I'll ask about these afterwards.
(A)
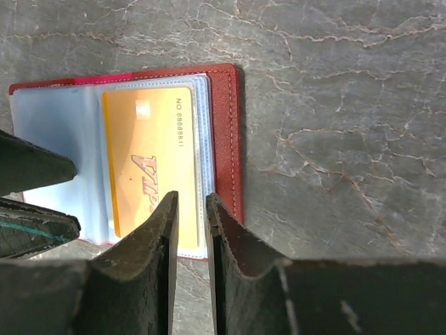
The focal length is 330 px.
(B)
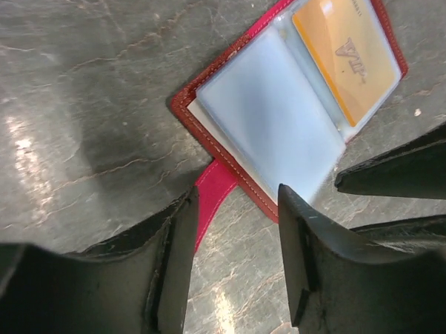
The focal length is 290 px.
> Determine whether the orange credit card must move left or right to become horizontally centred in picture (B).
Left
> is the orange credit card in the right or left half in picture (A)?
Left
